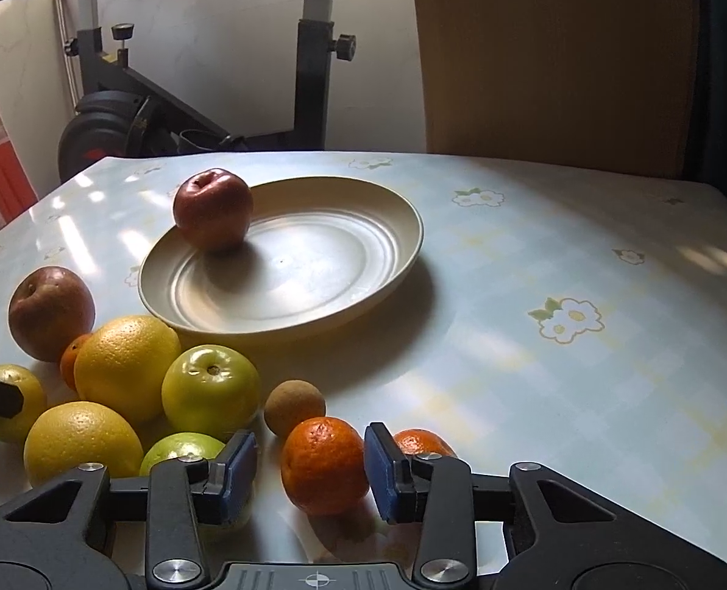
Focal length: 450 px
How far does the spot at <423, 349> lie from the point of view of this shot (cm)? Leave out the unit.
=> 24.9
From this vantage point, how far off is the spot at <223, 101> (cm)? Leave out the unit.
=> 118.1
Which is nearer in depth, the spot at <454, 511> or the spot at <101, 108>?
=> spot at <454, 511>
